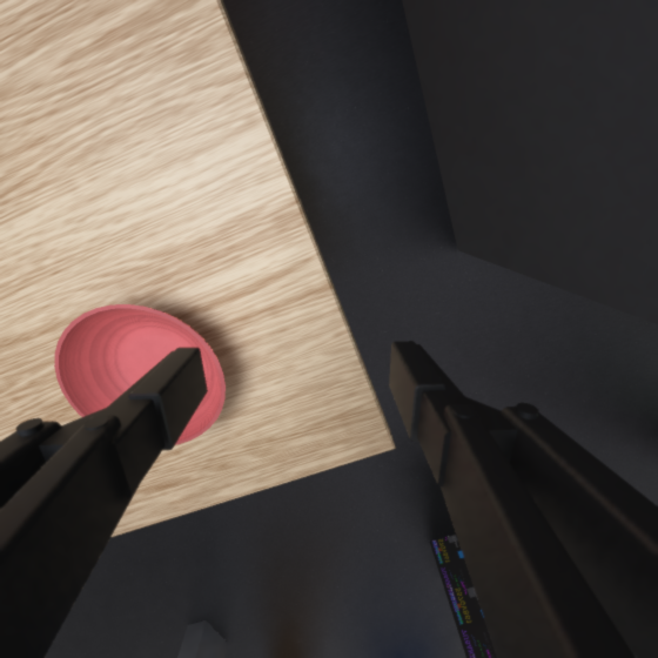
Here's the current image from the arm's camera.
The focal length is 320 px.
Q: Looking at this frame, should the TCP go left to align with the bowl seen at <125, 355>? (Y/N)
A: Y.
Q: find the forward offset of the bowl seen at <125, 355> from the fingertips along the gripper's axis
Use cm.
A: Approx. 14 cm.
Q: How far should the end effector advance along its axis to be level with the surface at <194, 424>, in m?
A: Approx. 0.12 m.
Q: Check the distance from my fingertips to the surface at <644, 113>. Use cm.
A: Approx. 41 cm.
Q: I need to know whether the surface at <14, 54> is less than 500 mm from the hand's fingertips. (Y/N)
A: Y.
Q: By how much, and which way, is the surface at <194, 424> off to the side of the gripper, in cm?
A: 10 cm to the left.
